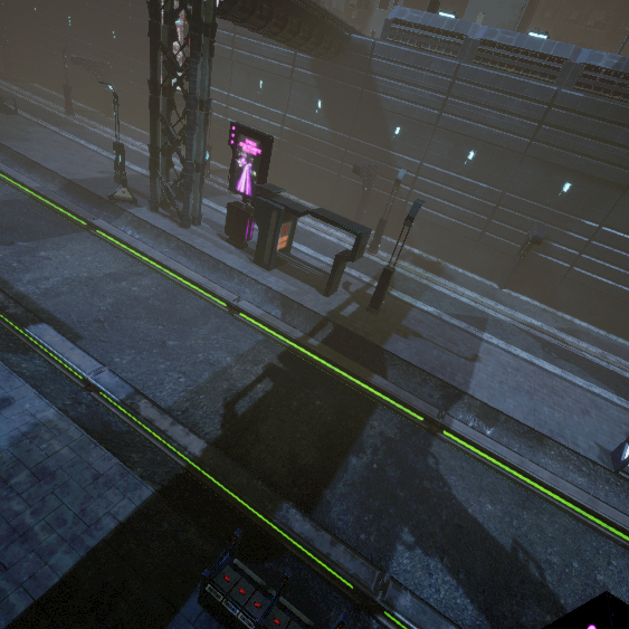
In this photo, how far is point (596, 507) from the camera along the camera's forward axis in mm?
11632

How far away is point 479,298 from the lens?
23.0 meters

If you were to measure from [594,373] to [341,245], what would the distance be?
1637 centimetres

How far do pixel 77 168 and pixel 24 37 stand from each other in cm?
3186

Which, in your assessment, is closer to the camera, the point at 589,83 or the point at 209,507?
the point at 209,507

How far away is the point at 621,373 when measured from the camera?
1926cm

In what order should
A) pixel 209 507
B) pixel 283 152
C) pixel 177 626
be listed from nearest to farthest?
pixel 177 626 < pixel 209 507 < pixel 283 152

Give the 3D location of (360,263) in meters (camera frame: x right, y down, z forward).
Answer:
(2.94, -3.30, 22.92)

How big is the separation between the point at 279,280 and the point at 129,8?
109 feet

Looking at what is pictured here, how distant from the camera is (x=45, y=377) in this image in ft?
37.1

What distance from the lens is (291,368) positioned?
48.4ft

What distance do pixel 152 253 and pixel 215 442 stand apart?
36.9 ft

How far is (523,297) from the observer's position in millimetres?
25167

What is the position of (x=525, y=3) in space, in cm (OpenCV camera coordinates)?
(1845, -2712, 3114)

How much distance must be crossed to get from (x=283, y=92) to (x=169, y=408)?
27.1 m

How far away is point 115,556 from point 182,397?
17.8 ft

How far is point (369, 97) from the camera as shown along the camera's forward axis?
25.7 meters

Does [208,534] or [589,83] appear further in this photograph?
[589,83]

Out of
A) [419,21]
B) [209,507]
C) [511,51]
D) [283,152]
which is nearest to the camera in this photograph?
[209,507]

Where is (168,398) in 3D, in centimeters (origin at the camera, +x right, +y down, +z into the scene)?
(-490, 280, 1204)

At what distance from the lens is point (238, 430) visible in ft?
38.2

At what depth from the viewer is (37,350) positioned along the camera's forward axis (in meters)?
12.1

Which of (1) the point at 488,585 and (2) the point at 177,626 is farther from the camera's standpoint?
(1) the point at 488,585
